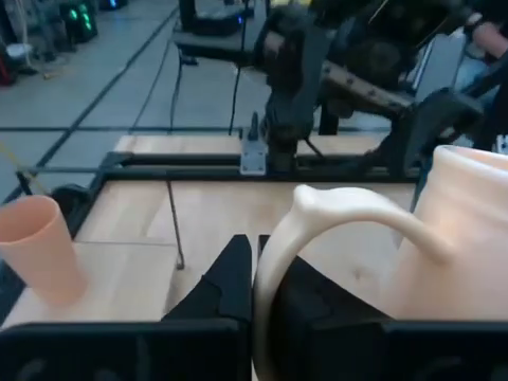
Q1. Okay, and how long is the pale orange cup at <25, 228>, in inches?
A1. ~5.5 in

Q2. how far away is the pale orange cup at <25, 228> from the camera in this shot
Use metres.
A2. ~0.381 m

